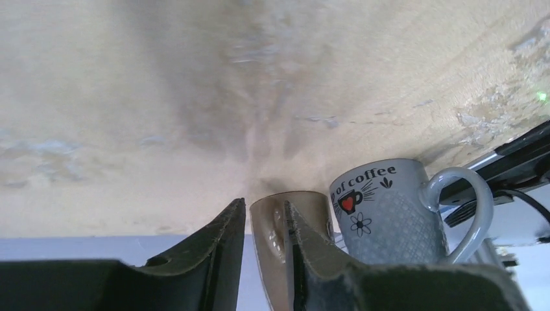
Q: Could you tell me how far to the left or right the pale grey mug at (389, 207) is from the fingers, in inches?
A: Looks like 3.0 inches right.
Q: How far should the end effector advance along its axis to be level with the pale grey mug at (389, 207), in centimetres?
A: Estimated 1.1 centimetres.
